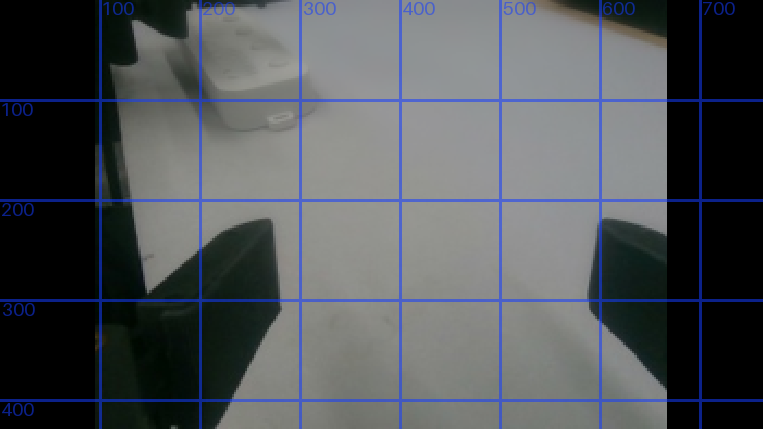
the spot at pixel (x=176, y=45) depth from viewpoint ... 0.404 m
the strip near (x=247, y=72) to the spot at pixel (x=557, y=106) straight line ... 0.242 m
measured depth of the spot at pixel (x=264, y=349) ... 0.158 m
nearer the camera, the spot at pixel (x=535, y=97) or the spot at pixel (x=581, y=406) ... the spot at pixel (x=581, y=406)
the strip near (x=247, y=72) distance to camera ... 0.284 m
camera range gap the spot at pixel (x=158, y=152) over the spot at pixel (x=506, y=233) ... 0.057 m
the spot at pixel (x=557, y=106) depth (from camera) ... 0.311 m
